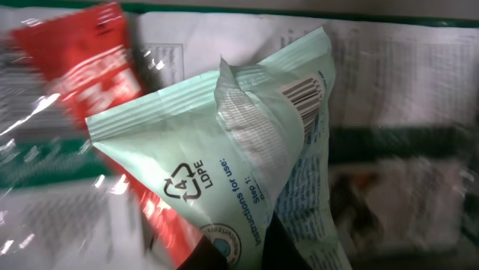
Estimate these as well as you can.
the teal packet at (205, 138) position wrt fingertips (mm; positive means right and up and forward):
[-12, 33, 7]
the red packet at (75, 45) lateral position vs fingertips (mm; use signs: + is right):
-62
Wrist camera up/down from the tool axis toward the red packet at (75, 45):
up
